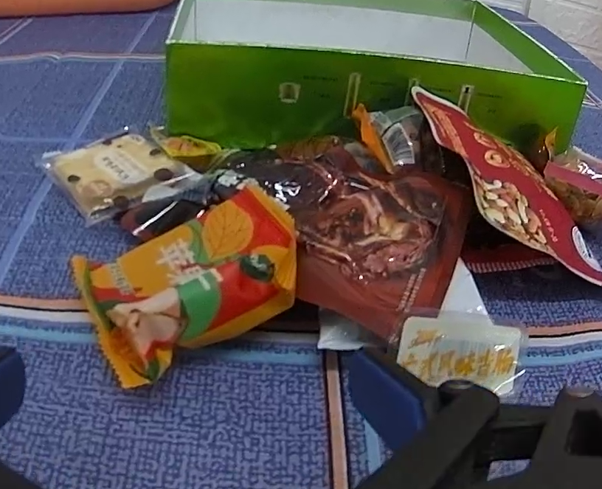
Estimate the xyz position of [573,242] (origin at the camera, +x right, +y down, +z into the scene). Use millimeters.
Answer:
(146, 0, 267)

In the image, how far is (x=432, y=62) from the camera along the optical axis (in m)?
0.315

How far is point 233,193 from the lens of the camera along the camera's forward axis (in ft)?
0.846

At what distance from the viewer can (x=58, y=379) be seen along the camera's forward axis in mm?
196

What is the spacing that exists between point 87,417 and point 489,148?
23.9 cm

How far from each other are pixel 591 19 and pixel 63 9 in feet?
2.868

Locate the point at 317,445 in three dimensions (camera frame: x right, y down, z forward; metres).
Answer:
(0.008, 0.073, 0.192)

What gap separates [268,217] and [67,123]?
206 mm

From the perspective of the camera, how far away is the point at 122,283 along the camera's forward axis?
20.9cm

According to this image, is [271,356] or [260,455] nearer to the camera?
[260,455]

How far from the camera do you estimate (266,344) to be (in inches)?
8.90

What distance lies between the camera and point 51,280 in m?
0.237

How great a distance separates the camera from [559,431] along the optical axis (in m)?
0.082

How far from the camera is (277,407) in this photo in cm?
20.3

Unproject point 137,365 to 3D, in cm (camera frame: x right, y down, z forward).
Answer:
(-5.8, 4.4, 18.9)

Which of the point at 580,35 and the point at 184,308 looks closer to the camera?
the point at 184,308

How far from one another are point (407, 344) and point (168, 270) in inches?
3.85

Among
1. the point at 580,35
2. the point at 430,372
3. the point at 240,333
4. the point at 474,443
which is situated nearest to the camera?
the point at 474,443

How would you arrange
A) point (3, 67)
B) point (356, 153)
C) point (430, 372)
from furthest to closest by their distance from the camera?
point (3, 67) → point (356, 153) → point (430, 372)

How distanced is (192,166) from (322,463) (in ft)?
0.606

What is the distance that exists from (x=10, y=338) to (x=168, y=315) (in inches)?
3.01

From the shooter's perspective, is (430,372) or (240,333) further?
(240,333)

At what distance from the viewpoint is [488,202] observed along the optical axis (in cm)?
24.5
